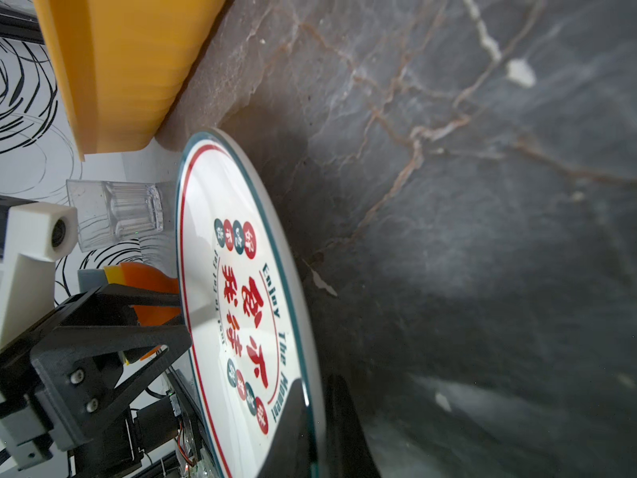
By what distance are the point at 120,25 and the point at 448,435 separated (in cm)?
18.8

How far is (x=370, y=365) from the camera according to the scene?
97mm

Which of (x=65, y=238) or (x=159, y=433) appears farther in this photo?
(x=159, y=433)

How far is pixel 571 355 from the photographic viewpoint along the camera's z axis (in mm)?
53

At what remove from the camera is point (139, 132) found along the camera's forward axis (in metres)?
0.251

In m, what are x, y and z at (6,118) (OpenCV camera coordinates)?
(-0.684, -0.247, 0.578)

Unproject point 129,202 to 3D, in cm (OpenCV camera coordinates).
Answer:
(-23.9, -4.4, 33.6)

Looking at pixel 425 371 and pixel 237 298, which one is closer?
pixel 425 371

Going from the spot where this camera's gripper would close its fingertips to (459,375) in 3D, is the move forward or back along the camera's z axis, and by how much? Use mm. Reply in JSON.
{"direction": "back", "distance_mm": 23}

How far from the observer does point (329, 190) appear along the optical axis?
0.099 m

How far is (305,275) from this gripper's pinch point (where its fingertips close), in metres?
0.043

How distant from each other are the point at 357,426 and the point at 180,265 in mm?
197

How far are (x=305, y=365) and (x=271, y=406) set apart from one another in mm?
86

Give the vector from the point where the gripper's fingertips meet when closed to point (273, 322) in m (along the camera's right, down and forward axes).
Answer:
(-0.019, -0.013, 0.031)

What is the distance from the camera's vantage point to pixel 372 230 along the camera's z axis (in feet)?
0.283

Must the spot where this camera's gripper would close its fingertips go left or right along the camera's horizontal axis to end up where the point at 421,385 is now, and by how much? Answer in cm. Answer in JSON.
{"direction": "right", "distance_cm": 3.3}

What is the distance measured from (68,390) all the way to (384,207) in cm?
20.5

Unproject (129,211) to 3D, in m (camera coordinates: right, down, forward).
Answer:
(-0.238, -0.032, 0.334)

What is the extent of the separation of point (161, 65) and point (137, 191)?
0.246m

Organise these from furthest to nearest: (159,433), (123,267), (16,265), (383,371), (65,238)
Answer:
1. (159,433)
2. (123,267)
3. (65,238)
4. (16,265)
5. (383,371)

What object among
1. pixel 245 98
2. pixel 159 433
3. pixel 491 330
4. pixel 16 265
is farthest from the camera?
pixel 159 433

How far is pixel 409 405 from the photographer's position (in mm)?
86

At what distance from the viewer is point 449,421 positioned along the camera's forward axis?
7.6 cm

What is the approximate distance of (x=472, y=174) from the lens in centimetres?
6.1

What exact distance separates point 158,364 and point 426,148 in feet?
0.681

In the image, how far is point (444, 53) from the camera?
0.062 meters

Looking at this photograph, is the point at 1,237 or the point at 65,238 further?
the point at 65,238
